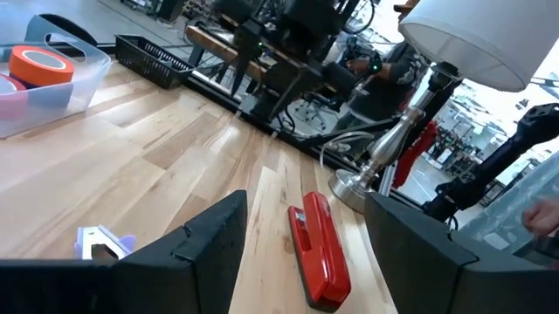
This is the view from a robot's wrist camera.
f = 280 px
<question>Scanning the image right to left, which of the stapler near (320, 260) or the orange tape roll near (37, 66) would the arm reach last?
[A] the stapler [B] the orange tape roll</question>
<answer>[B]</answer>
<question>Horizontally in the camera view, the space between the stapler near (320, 260) and the orange tape roll near (37, 66) lies on which side of the stapler near (320, 260), right or left?
[A] right [B] left</question>
<answer>[B]</answer>
